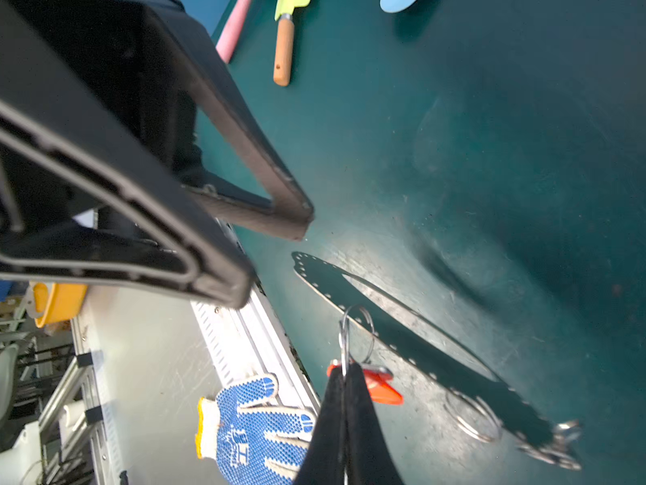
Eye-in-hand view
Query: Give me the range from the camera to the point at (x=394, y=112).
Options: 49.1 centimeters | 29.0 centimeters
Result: 29.0 centimeters
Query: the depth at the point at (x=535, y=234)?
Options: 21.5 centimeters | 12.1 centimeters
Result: 21.5 centimeters
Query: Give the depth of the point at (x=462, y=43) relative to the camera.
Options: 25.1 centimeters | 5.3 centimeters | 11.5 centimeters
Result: 25.1 centimeters
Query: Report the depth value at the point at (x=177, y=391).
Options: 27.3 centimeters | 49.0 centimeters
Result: 49.0 centimeters
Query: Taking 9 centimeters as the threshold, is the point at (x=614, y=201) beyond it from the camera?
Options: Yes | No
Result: Yes
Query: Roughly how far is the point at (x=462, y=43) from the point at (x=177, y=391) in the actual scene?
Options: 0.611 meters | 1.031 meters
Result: 0.611 meters
